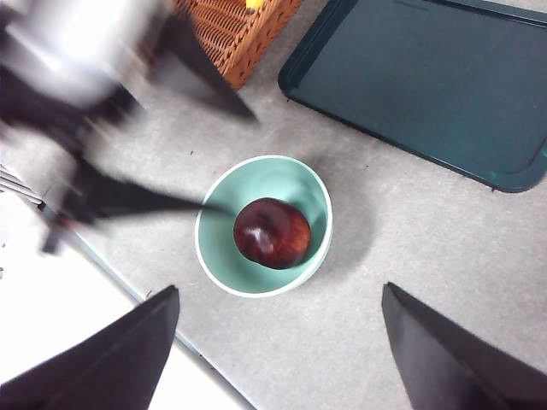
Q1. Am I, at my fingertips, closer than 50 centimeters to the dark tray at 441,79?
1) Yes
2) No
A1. 1

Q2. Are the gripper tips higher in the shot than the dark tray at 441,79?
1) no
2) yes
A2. 1

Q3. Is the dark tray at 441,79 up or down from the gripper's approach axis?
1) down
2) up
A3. 2

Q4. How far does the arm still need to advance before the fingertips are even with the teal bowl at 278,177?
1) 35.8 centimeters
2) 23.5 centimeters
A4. 2

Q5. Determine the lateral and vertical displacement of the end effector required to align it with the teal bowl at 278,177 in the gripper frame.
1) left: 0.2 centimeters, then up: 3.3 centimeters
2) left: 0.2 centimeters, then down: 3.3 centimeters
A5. 2

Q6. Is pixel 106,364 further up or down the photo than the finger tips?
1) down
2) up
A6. 1

